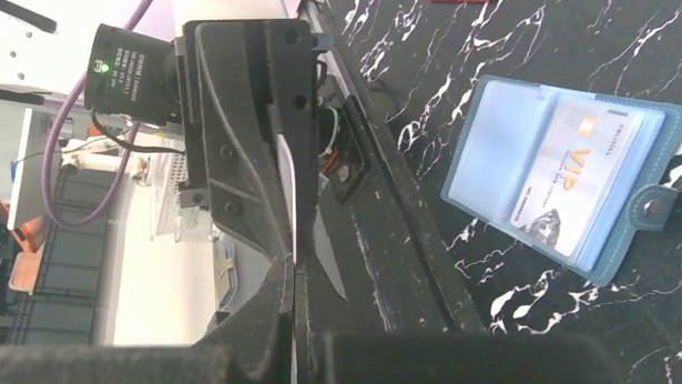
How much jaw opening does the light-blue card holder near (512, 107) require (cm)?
10.2 cm
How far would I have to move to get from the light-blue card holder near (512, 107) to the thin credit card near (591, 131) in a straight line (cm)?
6.7 cm
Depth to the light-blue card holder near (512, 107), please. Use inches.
13.5 in
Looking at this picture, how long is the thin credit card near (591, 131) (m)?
0.089 m
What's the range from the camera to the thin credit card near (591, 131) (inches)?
11.2 in
